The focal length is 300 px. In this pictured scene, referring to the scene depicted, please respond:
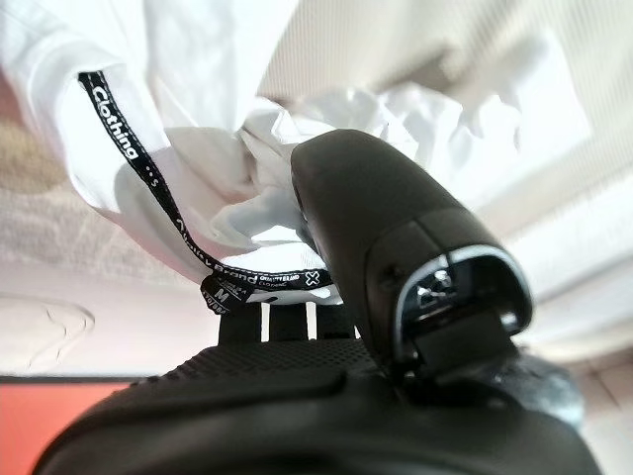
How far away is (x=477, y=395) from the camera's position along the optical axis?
4.9cm

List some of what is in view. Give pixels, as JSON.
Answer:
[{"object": "white cloth", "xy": [248, 189]}]
